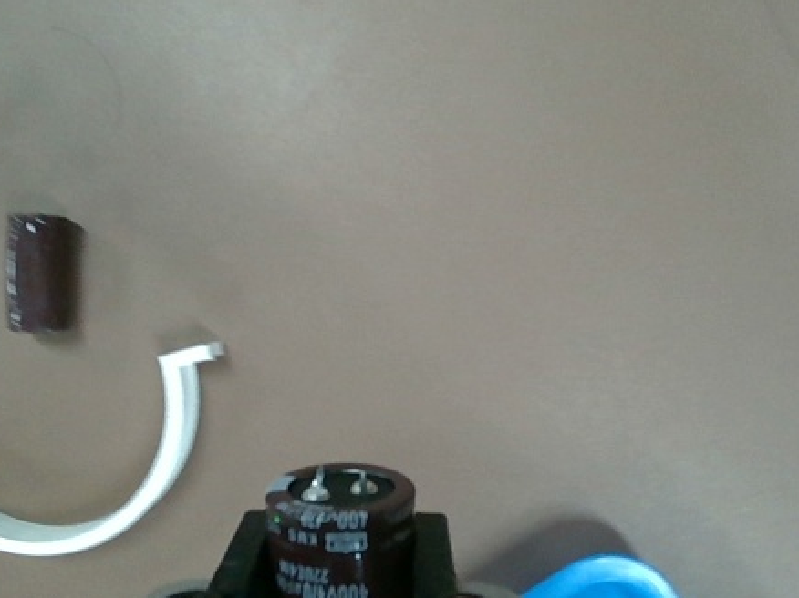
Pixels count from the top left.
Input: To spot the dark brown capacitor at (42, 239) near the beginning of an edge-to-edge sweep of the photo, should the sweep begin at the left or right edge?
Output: Left
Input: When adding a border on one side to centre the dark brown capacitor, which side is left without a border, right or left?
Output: Right
